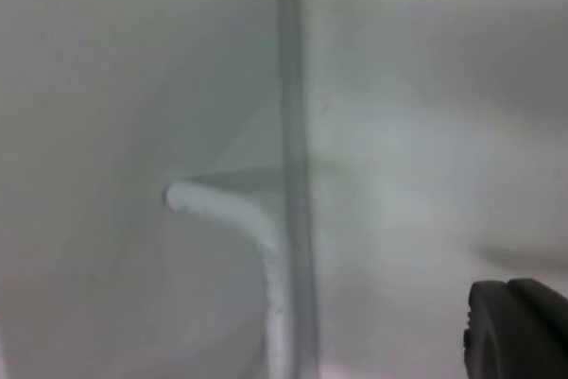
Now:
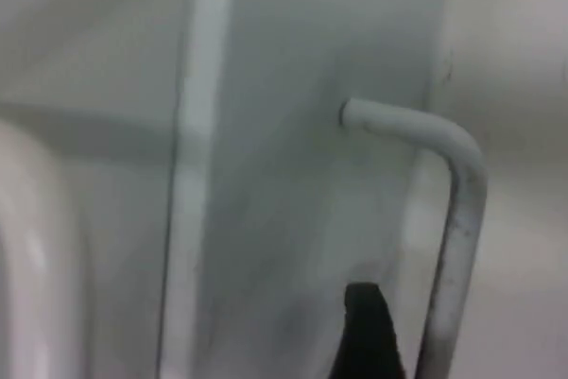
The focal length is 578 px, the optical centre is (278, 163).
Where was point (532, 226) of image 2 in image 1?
[415, 240]
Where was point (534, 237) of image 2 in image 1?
[419, 251]
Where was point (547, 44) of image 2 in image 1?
[397, 61]
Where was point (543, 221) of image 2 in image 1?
[424, 235]
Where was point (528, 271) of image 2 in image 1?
[420, 285]
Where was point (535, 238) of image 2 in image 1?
[420, 252]
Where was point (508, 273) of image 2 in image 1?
[403, 288]
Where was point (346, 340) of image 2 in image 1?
on the gripper
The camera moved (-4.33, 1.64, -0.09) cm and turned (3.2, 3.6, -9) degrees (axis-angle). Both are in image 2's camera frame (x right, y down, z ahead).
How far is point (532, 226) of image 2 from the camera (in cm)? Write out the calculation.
Match in image 1: (415, 240)
Lens distortion: small
With the camera's turn undone = (415, 240) rotated by (-3.2, -3.6, 9) degrees = (362, 290)
Parallax in x = 362 - 532 = -170 px
Pixels from centre = 362 - 278 = 84 px
Depth = (focal length * move right - pixels from centre * move ahead) / parallax = (578 * (-4.33) - 84 * (-0.09)) / (-170) = (-2502.74 - (-7.56)) / (-170) = -2495.18 / (-170) = 14.7 cm
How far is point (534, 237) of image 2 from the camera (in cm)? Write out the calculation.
Match in image 1: (419, 251)
Lens distortion: small
With the camera's turn undone = (419, 251) rotated by (-3.2, -3.6, 9) degrees = (365, 301)
Parallax in x = 365 - 534 = -169 px
Pixels from centre = 365 - 278 = 87 px
Depth = (focal length * move right - pixels from centre * move ahead) / parallax = (578 * (-4.33) - 87 * (-0.09)) / (-169) = (-2502.74 - (-7.83)) / (-169) = -2494.91 / (-169) = 14.8 cm
